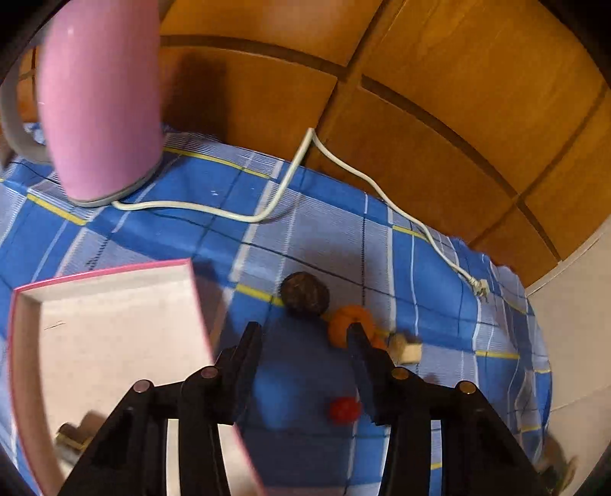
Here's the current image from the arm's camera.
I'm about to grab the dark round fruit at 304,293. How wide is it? Roughly 4.6cm.
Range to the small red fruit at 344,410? Roughly 15.7cm.
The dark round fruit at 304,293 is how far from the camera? Roughly 19.7cm.
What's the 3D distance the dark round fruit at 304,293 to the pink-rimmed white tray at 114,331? Roughly 16.5cm.
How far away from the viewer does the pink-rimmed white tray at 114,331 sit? Roughly 13.5cm.
